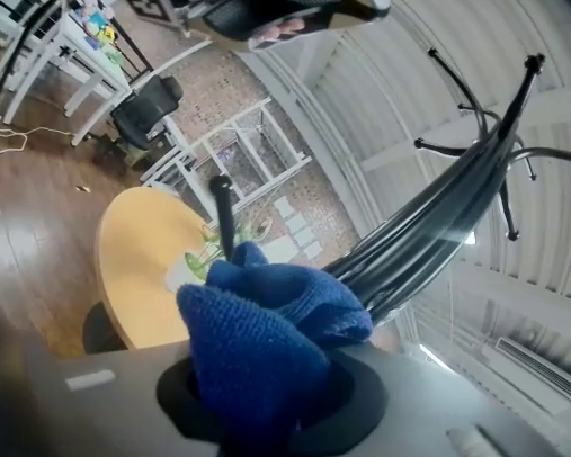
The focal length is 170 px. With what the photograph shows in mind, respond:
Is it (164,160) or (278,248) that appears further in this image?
(164,160)

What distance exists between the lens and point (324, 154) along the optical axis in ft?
8.964

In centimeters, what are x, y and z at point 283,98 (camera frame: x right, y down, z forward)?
(-1.8, -219.3, 252.7)

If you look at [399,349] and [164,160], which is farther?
[399,349]

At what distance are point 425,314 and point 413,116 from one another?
345.3 centimetres

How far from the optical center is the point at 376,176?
256.5cm

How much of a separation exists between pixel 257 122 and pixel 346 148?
1.410 meters

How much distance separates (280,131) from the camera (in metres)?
2.011

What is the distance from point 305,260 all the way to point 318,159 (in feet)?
5.617

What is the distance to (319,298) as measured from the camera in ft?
0.240

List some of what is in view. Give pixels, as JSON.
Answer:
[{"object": "pole", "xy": [443, 230]}, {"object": "cloth", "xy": [258, 342]}]

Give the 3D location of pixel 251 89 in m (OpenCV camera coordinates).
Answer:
(-0.535, -2.351, 2.433)

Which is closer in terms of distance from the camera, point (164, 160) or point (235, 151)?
point (164, 160)

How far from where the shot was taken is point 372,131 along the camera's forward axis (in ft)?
6.857

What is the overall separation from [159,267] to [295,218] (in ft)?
8.037

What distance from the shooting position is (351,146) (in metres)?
2.661

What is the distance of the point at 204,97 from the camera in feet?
7.619

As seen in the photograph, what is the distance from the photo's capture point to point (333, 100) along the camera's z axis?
7.572ft
